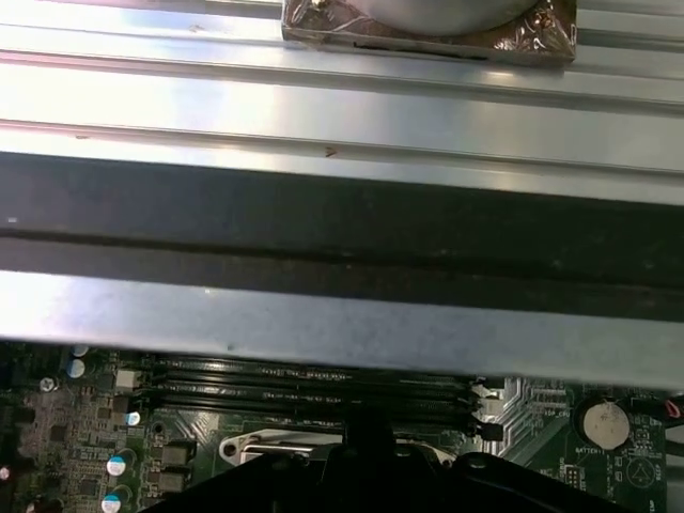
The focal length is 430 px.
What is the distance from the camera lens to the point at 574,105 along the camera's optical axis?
23.4 cm

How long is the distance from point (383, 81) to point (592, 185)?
0.128m

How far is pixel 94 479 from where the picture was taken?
0.179 metres

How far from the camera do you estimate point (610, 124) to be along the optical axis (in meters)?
0.232

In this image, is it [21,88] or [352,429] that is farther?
[21,88]

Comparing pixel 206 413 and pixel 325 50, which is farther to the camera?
pixel 325 50

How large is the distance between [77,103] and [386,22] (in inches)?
6.78

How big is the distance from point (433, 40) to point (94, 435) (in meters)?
0.253

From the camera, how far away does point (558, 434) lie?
0.604ft

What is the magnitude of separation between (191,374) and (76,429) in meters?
0.055

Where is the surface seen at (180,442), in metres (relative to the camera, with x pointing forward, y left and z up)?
(0.180, 0.068, -0.078)

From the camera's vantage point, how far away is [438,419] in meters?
0.182

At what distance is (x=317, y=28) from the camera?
0.738 feet

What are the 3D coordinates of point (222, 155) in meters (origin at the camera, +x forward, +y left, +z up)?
(0.229, 0.063, 0.057)

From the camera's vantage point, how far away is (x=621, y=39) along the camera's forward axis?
0.241 metres

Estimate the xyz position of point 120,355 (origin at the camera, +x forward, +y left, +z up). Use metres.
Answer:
(0.175, 0.091, -0.039)

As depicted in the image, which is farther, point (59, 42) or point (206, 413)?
point (59, 42)

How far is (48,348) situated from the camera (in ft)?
0.609

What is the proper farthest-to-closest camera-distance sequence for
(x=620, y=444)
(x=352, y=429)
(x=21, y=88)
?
(x=21, y=88), (x=620, y=444), (x=352, y=429)

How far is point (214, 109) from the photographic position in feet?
0.753

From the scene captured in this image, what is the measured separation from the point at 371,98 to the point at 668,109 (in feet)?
0.548

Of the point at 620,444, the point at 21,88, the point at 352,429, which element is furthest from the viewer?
the point at 21,88

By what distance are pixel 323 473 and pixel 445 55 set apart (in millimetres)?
219
